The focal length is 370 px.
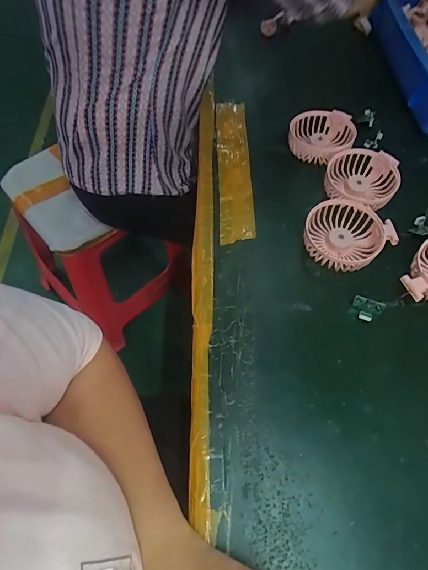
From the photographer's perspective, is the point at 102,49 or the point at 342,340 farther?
the point at 102,49

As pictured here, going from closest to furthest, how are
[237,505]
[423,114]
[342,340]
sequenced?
[237,505] → [342,340] → [423,114]

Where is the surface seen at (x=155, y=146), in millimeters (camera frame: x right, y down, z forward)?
(-93, -222, 588)

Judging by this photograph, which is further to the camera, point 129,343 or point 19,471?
point 129,343

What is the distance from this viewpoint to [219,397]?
36.4cm

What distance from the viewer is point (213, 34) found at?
0.531m

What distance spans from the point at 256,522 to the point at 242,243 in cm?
29.3

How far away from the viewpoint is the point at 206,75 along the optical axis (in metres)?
0.576

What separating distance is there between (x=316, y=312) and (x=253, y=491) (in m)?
0.192

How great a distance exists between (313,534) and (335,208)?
343 mm

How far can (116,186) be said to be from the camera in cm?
62.7

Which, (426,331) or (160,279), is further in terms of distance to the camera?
(160,279)

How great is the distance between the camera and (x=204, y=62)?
55.4 cm

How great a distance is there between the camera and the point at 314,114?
1.747 feet

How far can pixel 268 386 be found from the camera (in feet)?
1.216

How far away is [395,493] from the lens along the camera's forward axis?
32.2cm

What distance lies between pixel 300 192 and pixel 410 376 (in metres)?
0.264

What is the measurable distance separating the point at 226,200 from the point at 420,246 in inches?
9.34

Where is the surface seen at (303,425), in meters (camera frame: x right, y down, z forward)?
(0.086, 0.135, 0.354)

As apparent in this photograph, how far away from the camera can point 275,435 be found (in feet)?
1.145

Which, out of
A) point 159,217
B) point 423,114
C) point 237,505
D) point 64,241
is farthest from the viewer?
point 64,241

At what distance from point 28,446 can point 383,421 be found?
0.305 meters

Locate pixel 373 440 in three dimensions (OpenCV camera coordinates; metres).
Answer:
(0.148, 0.145, 0.343)
